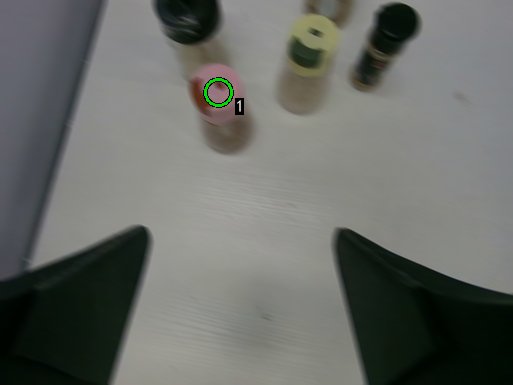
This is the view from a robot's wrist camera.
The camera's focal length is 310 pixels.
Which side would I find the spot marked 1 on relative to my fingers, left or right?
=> left
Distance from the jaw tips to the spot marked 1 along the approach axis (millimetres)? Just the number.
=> 168
